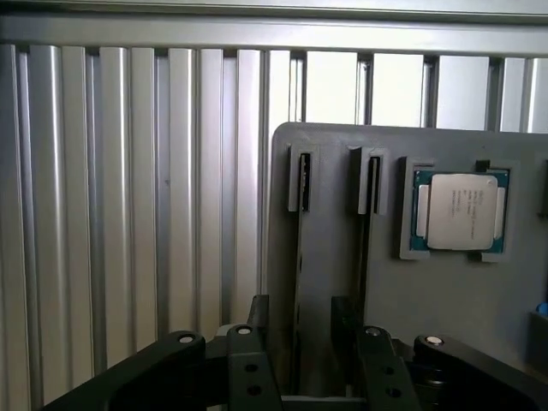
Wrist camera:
How far are the point at column 545, row 191 and the processor chip @ column 461, row 210 from each other, in millimeters? Just the number.
Answer:
60
From this vantage point, how far off is the processor chip @ column 461, row 210, in millimeters? Just the number.
Answer:
184
Give the depth of the grey holder block @ column 330, row 256 relative to the camera. In millimeters, please. Just the number.
Answer:
199
Is the spot @ column 297, row 273 less than 80 mm out from the lens? (yes/no)
Answer:
no
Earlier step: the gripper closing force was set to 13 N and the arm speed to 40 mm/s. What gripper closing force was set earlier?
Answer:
The gripper closing force was set to 13 N.
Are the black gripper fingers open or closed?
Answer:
Open
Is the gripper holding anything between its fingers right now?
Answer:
No, nothing
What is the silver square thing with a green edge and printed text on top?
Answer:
A computer processor (CPU)
